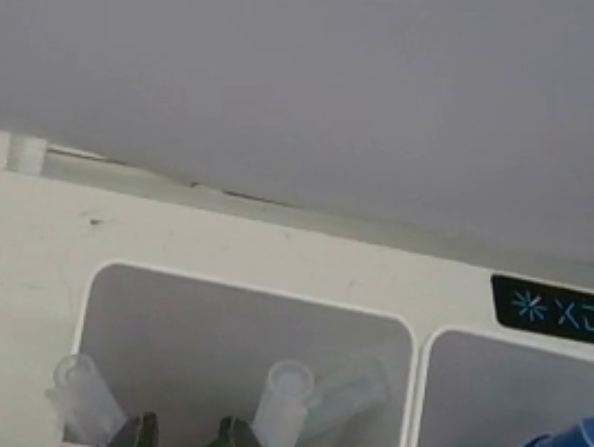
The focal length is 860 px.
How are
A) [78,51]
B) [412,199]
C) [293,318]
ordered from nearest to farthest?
[293,318], [78,51], [412,199]

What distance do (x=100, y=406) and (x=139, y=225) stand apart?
0.203 meters

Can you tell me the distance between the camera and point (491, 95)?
17.30 inches

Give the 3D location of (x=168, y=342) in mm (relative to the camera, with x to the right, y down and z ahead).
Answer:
(-38, 35, 248)

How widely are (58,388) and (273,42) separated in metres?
0.244

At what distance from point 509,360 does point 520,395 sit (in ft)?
0.050

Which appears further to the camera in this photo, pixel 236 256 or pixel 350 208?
pixel 350 208

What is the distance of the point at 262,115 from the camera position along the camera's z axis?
448 mm

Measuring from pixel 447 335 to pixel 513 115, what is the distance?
0.730 ft

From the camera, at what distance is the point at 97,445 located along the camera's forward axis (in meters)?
0.224

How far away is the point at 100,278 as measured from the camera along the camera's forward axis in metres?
0.233

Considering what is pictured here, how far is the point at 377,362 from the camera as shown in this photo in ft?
0.833

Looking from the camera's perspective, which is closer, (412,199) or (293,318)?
(293,318)

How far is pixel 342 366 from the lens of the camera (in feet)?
0.847

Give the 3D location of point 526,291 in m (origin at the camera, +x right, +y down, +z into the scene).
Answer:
(0.122, 0.037, 0.470)

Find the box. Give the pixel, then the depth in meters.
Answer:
(245, 293), 0.242 meters

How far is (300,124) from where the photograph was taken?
1.486 ft

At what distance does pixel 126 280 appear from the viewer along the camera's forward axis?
0.776 feet
